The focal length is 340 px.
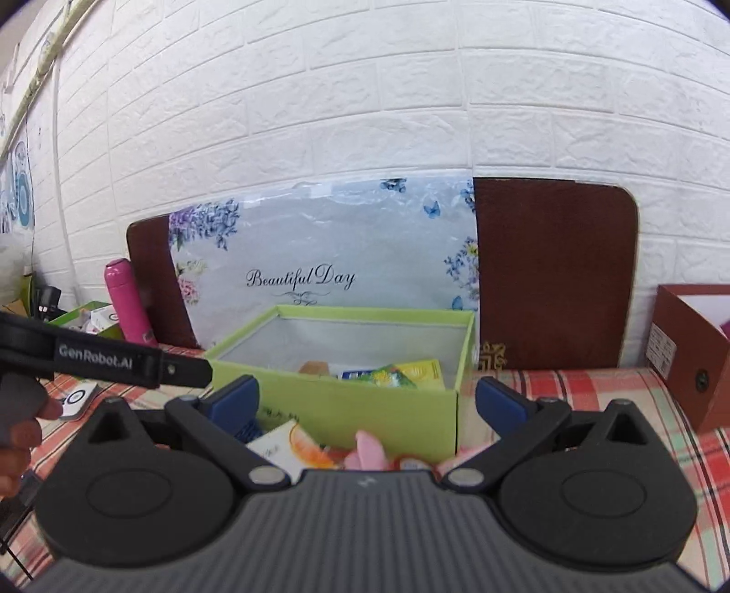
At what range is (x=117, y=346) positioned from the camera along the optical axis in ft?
0.41

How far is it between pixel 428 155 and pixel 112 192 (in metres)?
0.65

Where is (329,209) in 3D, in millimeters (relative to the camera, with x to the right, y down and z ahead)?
(-45, -107, 413)

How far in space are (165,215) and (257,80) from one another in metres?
0.28

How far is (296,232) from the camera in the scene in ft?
1.43

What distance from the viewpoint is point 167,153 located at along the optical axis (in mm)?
482

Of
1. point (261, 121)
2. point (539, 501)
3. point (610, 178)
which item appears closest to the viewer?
point (539, 501)

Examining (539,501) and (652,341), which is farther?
(652,341)

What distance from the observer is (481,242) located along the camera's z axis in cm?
37.5

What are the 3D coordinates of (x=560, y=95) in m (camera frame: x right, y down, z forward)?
(0.232, -0.238, 0.303)

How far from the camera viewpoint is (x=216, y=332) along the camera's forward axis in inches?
21.49

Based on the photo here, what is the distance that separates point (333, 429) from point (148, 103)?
62.9cm

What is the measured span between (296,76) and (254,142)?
0.11 metres

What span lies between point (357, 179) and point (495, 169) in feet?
0.56

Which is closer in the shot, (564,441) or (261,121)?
(564,441)

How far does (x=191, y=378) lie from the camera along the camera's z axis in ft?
0.57

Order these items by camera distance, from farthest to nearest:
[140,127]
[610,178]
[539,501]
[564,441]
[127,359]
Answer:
1. [140,127]
2. [610,178]
3. [127,359]
4. [564,441]
5. [539,501]

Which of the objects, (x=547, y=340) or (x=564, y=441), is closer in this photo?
(x=564, y=441)

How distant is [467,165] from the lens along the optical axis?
0.37m

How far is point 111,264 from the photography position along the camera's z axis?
507mm

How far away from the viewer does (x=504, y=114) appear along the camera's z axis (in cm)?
33.4

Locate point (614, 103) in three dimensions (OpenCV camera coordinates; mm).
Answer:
(304, -235, 280)

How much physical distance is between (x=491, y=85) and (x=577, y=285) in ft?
0.85
